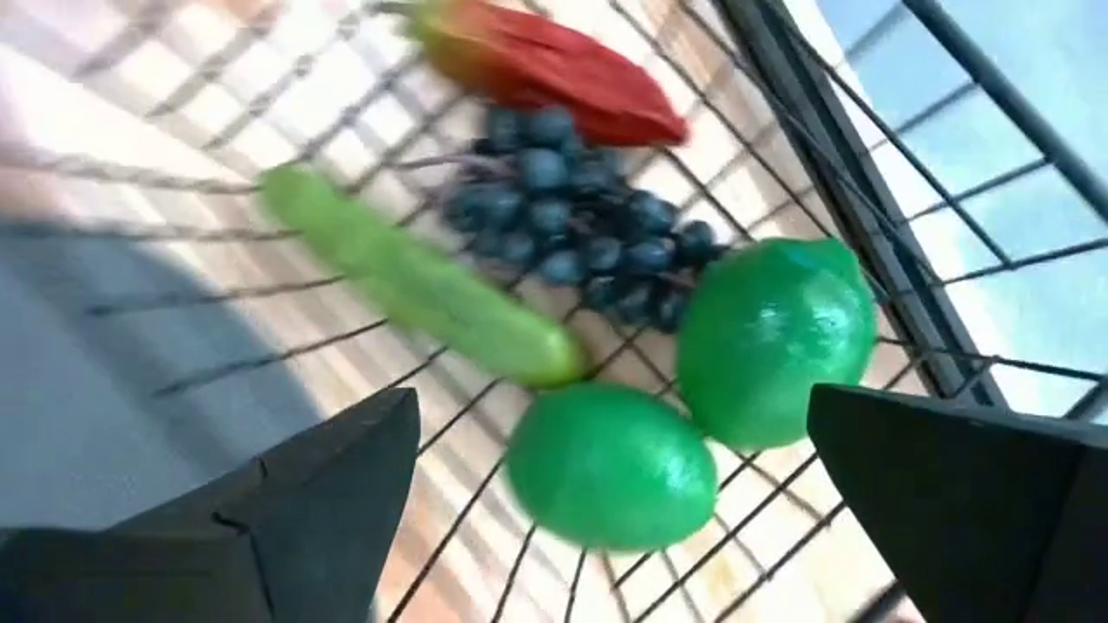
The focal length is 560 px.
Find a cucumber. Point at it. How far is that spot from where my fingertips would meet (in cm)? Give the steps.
Where the fingertips would meet: pixel (619, 406), depth ~ 10.9 cm
Cucumber: pixel (425, 284), depth ~ 22.7 cm
Forward = object depth - fingertip depth = 22.7 - 10.9 = 11.8 cm
Right of the fingertips ~ -6.7 cm
Down from the fingertips ~ -2.9 cm
Total distance = sqrt(forward**2 + right**2 + down**2) = sqrt(11.8**2 + (-6.7)**2 + (-2.9)**2) = 13.9 cm
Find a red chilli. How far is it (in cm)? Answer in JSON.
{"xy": [563, 78], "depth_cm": 22.4}
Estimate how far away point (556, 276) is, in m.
0.230
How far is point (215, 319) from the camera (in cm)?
25.5
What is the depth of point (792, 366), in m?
0.193
